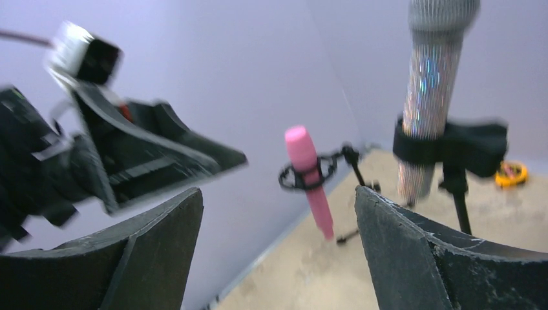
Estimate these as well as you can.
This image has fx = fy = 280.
Camera-to-glittery microphone @ <426, 97> range? Answer in mm. Just the number.
253
Camera-to-pink microphone @ <310, 181> range? Answer in mm. Just the number.
462
Camera-to-yellow tape measure @ <510, 173> range? Answer in mm. Just the number.
565
